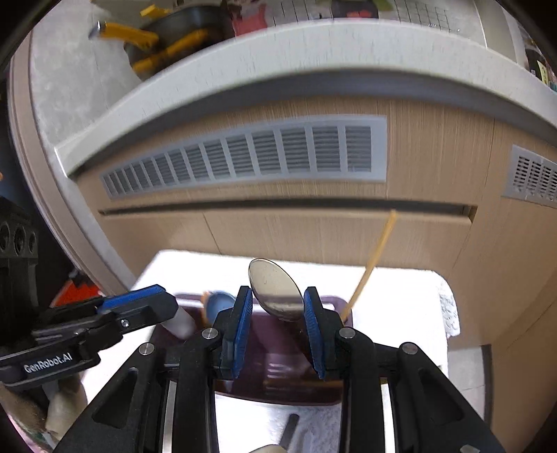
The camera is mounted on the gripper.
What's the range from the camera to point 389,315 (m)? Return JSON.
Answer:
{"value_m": 0.250}
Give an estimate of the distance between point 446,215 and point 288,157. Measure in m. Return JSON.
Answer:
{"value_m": 0.240}
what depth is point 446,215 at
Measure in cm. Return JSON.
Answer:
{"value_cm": 23.7}
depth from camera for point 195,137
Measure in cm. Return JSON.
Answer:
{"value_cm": 26.5}
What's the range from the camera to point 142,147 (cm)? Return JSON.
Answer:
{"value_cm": 29.7}
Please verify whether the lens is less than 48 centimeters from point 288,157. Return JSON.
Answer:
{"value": true}
